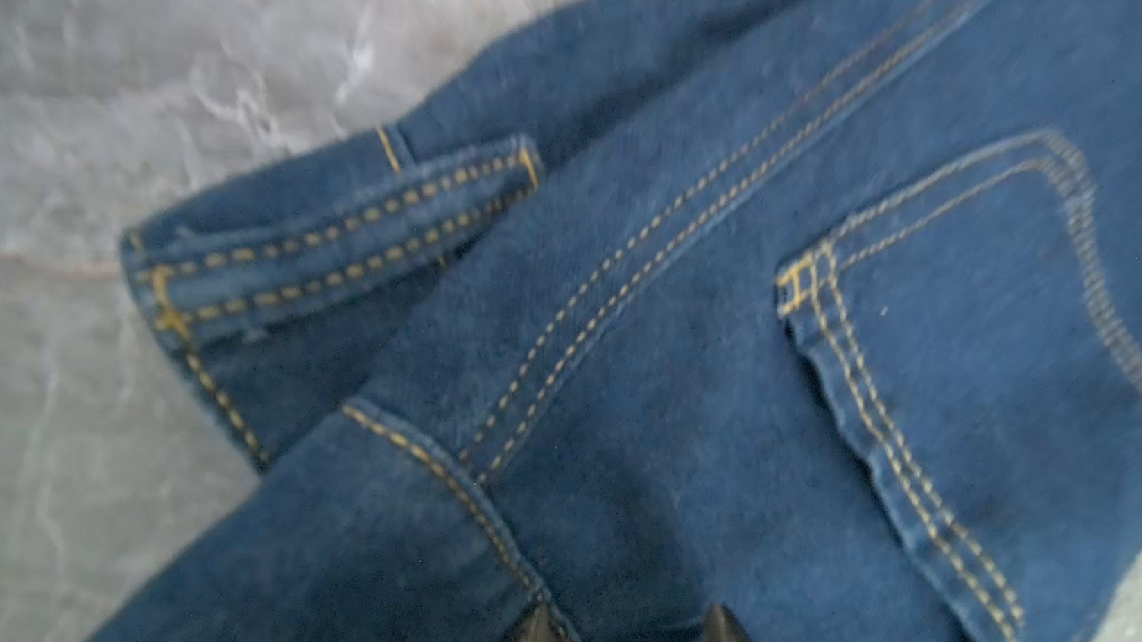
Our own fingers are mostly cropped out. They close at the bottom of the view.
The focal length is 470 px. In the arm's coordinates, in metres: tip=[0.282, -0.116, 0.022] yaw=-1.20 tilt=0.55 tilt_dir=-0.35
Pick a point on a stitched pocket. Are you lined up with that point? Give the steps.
Stitched pocket: at (1012, 421)
Where the gripper would land: (618, 610)
Gap right in the image ≈ 0.114 m
Gap up in the image ≈ 0.031 m
Image right, in the arm's axes = (cos(yaw), sin(yaw)) = (cos(-1.20), sin(-1.20)) = (0.362, -0.932)
Image up, in the arm's axes = (-sin(yaw), cos(yaw)) = (0.932, 0.362)
Move = gap right × image right + gap up × image up = 0.114 × (0.362, -0.932) + 0.031 × (0.932, 0.362) = (0.070, -0.095) m
New position = tip + move = (0.282, -0.116) + (0.070, -0.095) = (0.352, -0.211) m
Distance to move = √(0.070² + (-0.095)²) = 0.118 m
Lined up (within 0.02 m)? 0.118 ≥ 0.02, so no
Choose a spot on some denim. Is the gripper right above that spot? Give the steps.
Denim: at (790, 306)
Where the gripper would land: (618, 610)
Gap right in the image ≈ 0.044 m
Gap up in the image ≈ 0.060 m
Image right, in the arm's axes = (cos(yaw), sin(yaw)) = (cos(-1.20), sin(-1.20)) = (0.362, -0.932)
Image up, in the arm's axes = (-sin(yaw), cos(yaw)) = (0.932, 0.362)
Move = gap right × image right + gap up × image up = 0.044 × (0.362, -0.932) + 0.060 × (0.932, 0.362) = (0.072, -0.019) m
New position = tip + move = (0.282, -0.116) + (0.072, -0.019) = (0.354, -0.135) m
Distance to move = √(0.072² + (-0.019)²) = 0.074 m
Lined up (within 0.02 m)? 0.074 ≥ 0.02, so no
